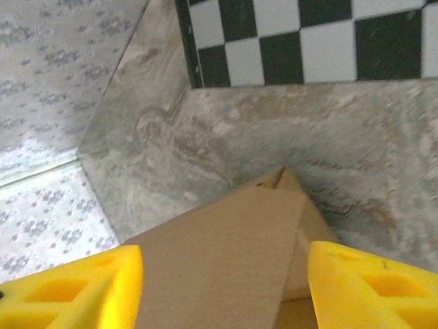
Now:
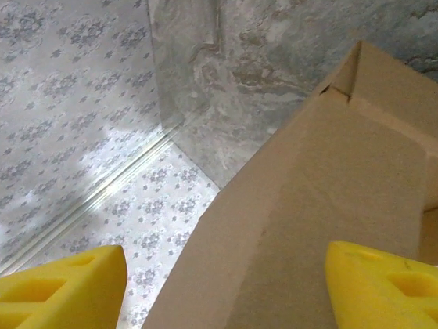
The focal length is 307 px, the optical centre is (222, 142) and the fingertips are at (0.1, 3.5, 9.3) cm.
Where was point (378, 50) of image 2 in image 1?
[292, 174]
